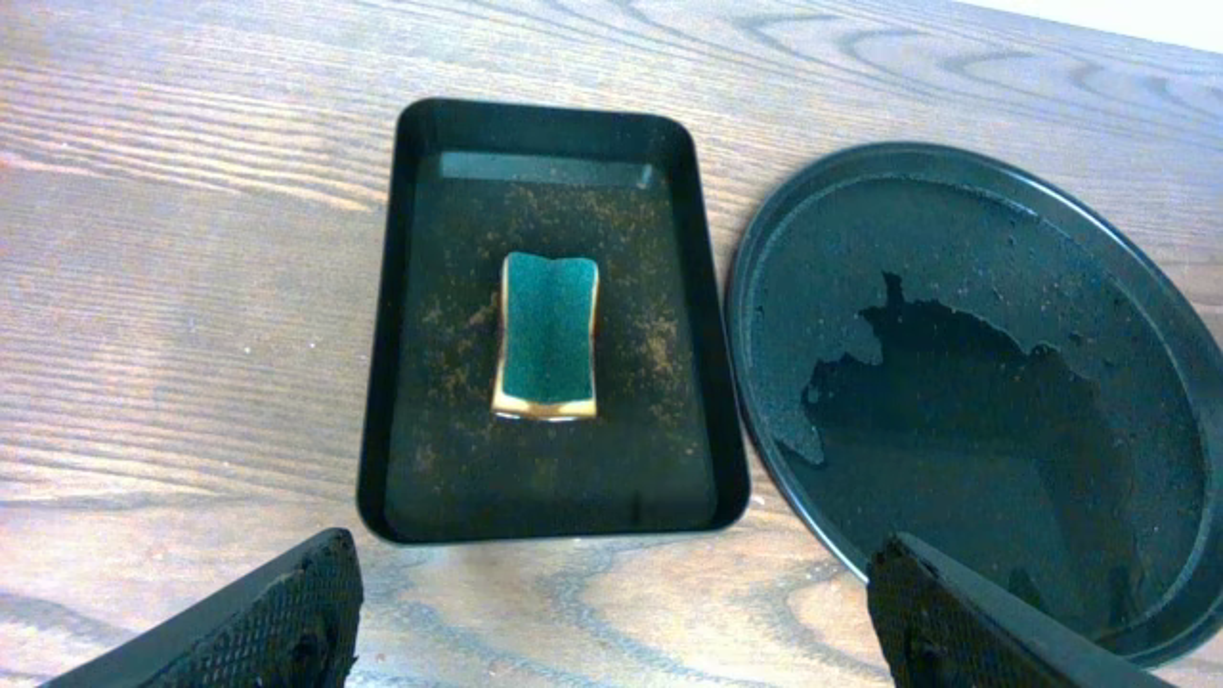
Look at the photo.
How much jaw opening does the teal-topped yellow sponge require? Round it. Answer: roughly 5 centimeters
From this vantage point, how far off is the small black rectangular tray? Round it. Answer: roughly 41 centimeters
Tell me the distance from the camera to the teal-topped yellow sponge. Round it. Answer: roughly 35 centimeters
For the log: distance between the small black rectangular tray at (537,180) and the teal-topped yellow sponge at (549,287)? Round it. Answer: roughly 10 centimeters
